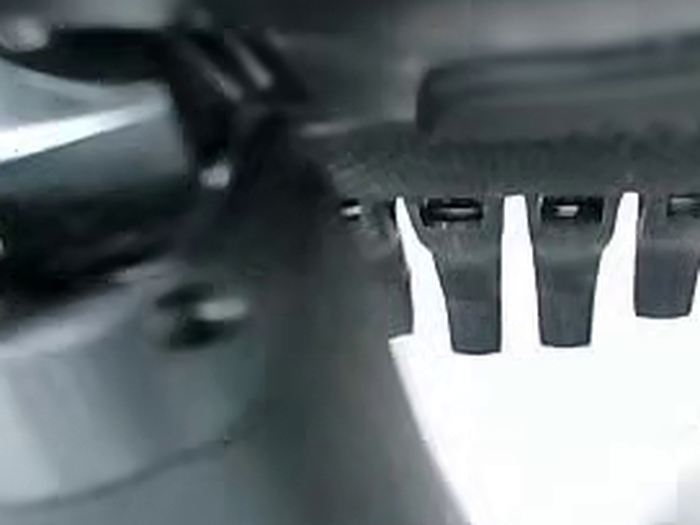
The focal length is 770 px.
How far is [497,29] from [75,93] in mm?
31

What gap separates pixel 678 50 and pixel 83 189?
0.047 m

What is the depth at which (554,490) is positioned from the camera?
59.7 centimetres

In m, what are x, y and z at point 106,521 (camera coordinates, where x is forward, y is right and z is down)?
(0.065, -0.020, 0.022)

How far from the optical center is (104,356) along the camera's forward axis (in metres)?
0.061

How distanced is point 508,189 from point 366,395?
1.07 inches

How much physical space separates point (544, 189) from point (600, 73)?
22 millimetres

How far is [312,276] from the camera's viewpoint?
0.068 metres

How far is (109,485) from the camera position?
64mm

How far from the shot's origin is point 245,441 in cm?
6.5

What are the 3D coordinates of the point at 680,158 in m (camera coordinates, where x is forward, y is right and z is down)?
(0.079, 0.034, -0.011)

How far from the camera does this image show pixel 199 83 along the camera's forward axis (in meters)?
0.066

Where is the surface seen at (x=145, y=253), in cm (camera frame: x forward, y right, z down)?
(6.4, -1.5, 0.0)

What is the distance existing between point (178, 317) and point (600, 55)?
38 mm

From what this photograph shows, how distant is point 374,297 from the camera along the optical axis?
76 mm

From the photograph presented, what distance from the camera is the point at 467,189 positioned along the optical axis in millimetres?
84

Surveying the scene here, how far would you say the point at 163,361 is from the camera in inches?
2.44

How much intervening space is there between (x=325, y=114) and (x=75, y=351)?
28 mm
